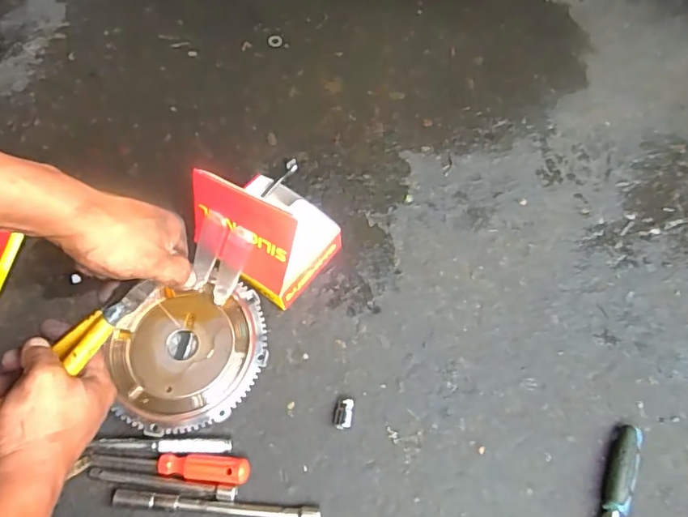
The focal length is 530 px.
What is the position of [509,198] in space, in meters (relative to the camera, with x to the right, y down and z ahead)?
(0.215, -0.078, 0.687)

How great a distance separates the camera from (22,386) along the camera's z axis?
371mm

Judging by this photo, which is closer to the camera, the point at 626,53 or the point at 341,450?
the point at 341,450

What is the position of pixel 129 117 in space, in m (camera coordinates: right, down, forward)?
(-0.297, -0.196, 0.734)

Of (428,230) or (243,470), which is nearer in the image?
(243,470)

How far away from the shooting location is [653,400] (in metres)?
0.580

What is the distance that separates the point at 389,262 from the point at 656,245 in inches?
13.17

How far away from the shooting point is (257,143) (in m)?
0.718

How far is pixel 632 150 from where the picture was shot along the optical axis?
2.349ft

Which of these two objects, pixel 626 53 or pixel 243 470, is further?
pixel 626 53

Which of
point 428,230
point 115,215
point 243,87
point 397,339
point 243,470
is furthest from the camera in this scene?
point 243,87

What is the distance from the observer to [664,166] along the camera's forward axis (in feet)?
2.320

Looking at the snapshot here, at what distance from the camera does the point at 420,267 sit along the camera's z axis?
25.47 inches

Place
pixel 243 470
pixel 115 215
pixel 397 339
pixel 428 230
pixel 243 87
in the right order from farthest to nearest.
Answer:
pixel 243 87
pixel 428 230
pixel 397 339
pixel 243 470
pixel 115 215

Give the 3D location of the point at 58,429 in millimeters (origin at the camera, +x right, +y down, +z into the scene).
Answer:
(-200, 120, 372)

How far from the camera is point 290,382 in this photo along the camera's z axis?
588mm

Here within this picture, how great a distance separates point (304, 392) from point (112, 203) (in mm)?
293

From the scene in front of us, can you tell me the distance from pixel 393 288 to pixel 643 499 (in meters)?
0.336

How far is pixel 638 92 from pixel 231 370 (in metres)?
0.677

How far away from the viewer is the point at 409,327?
0.614 m

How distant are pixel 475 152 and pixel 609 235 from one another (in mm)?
199

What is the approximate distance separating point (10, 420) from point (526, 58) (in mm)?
764

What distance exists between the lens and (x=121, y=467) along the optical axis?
0.550m
